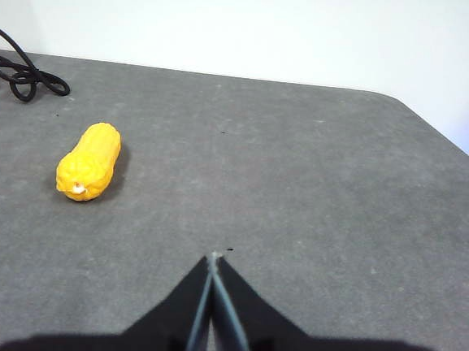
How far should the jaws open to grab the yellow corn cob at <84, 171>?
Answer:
4.5 cm
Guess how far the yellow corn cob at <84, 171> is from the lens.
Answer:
32.1 cm
